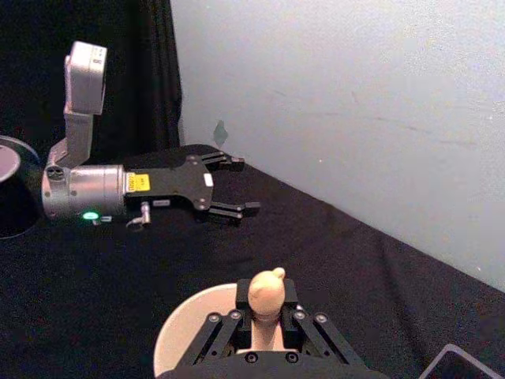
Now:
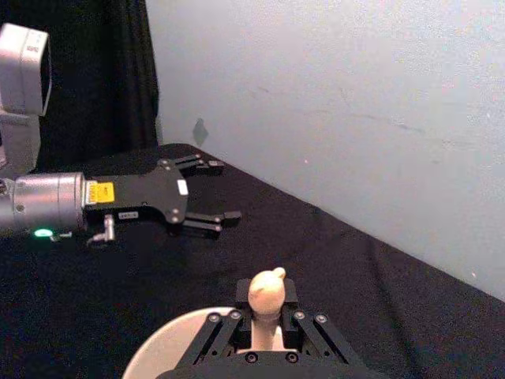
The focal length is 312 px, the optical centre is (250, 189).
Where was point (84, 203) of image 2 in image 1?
[125, 191]
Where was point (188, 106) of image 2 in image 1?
[209, 108]
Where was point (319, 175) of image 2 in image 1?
[332, 174]
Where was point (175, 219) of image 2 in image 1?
[202, 207]
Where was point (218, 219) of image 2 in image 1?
[239, 209]
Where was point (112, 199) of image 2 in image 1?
[148, 188]
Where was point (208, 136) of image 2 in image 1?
[228, 138]
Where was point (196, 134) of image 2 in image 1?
[216, 136]
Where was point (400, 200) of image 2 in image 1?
[409, 198]
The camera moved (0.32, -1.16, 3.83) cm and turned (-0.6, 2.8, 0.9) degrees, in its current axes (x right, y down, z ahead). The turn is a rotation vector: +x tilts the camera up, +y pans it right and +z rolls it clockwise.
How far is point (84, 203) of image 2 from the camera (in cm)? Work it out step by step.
Match in image 1: (125, 191)
Lens distortion: small
With the camera's turn undone = (125, 191) rotated by (0.6, -2.8, -0.9) degrees = (107, 190)
Shift in x = 107 - 84 = 23 px
Pixels from centre = 107 - 250 = -143 px
Depth = (focal length * move right - pixels from centre * move ahead) / shift = (312 * 0.32 - (-143) * 3.83) / 23 = (99.84 - (-547.69)) / 23 = 647.53 / 23 = 28.2 cm
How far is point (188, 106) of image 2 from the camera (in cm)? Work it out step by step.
Match in image 1: (209, 108)
Lens distortion: small
With the camera's turn undone = (209, 108) rotated by (0.6, -2.8, -0.9) degrees = (192, 105)
Shift in x = 192 - 188 = 4 px, too small to triangulate
Depth by eye ≈ 78.9 cm
